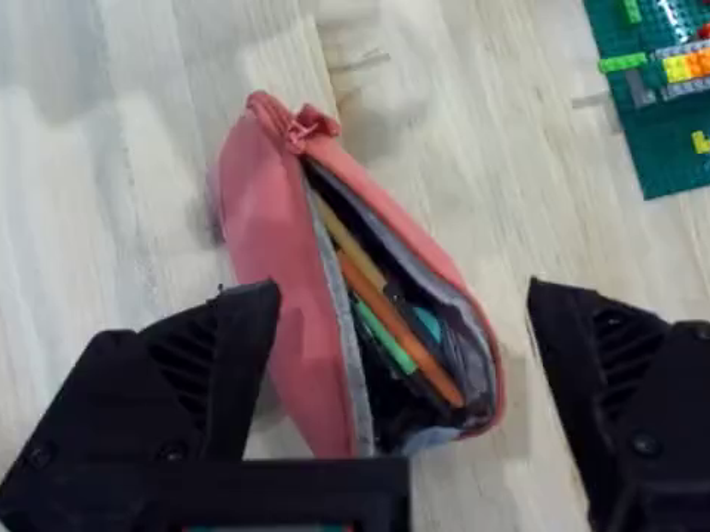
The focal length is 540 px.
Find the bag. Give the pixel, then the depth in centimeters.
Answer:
(303,314), 27.6 centimeters

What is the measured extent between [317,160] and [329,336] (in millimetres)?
87

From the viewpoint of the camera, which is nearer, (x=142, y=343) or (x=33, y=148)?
(x=142, y=343)

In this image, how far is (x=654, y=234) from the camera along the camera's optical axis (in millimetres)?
372

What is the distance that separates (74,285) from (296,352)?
0.518 ft

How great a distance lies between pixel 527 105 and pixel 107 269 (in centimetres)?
30.2

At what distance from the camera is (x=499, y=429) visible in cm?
34.8

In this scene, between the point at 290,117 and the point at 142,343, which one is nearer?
the point at 142,343

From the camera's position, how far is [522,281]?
362 mm

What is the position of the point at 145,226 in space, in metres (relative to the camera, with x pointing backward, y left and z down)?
(-0.354, 0.131, -0.025)

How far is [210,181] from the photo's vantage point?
36.0 centimetres

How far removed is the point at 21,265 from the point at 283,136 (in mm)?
194

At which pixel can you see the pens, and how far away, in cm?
(386, 318), 30.8 cm

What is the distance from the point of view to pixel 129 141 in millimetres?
360

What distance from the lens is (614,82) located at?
1.254ft

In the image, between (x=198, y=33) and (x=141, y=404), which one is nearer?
(x=141, y=404)

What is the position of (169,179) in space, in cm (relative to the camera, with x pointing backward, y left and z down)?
(-35.9, 11.8, -5.6)

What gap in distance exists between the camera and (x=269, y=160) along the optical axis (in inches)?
10.87

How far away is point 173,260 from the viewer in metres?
0.352
